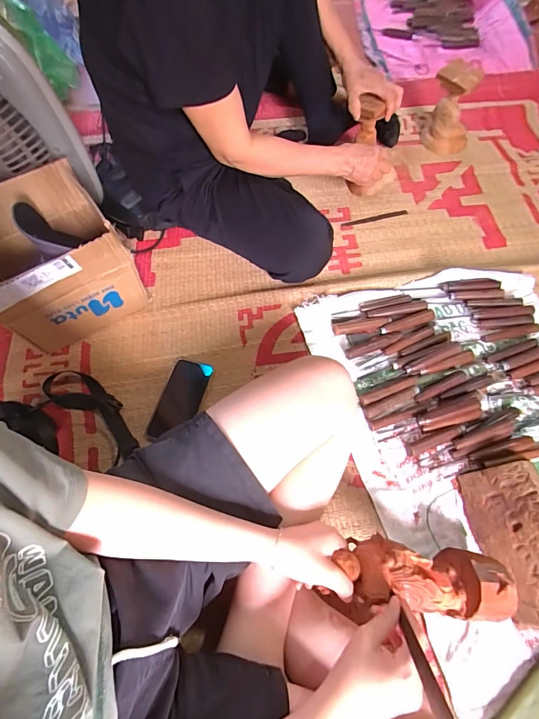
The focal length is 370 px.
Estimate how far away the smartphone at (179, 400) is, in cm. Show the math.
Edge pixels: (188, 360), (152, 441)
Physical size parallel to the image plane ~ 16.2 cm
Apparent size = sqrt((188 - 152)**2 + (441 - 360)**2) = 89 px
Depth = focal length * physical size / apparent size = 370 * 16.2 / 89 = 67.3 cm
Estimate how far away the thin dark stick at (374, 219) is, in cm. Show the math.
Edge pixels: (340, 227), (407, 210)
Physical size parallel to the image plane ~ 16.4 cm
Apparent size = sqrt((407 - 340)**2 + (227 - 210)**2) = 69 px
Depth = focal length * physical size / apparent size = 370 * 16.4 / 69 = 87.9 cm
